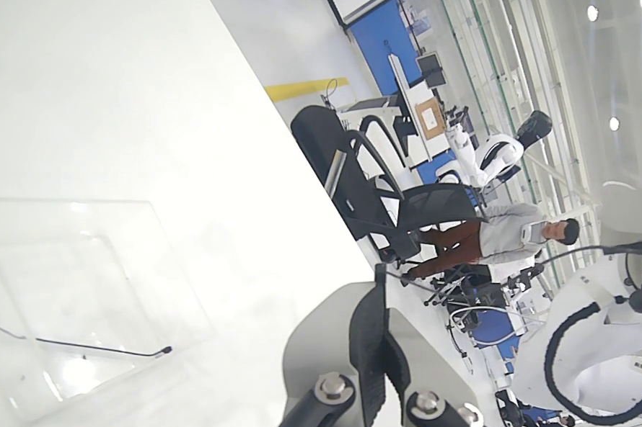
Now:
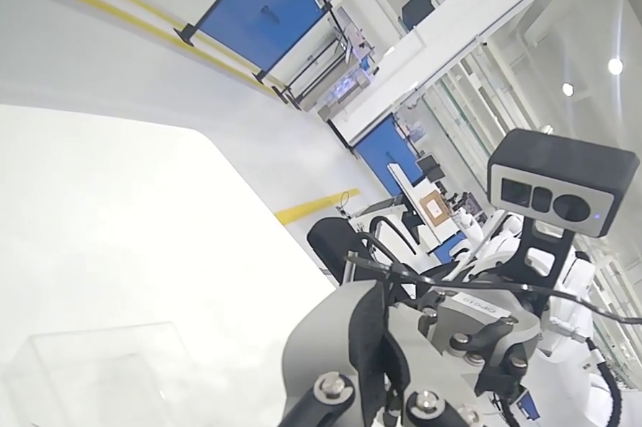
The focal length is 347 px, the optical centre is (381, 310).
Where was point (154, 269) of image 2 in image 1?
[121, 130]
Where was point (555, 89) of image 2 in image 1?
[580, 9]
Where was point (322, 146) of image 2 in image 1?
[312, 17]
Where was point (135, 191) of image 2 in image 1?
[96, 20]
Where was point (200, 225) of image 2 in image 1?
[177, 82]
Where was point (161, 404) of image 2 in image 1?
[134, 301]
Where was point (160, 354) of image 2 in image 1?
[131, 240]
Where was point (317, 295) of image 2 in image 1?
[306, 196]
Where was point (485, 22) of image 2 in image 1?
out of view
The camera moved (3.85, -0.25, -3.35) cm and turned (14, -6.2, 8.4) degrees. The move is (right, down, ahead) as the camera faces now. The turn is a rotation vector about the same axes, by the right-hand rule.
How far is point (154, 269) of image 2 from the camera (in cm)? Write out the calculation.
Match in image 1: (121, 130)
Lens distortion: too large to triangulate
Depth ≈ 32.8 cm
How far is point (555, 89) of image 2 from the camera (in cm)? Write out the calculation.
Match in image 1: (580, 9)
Lens distortion: too large to triangulate
Depth ≈ 456.7 cm
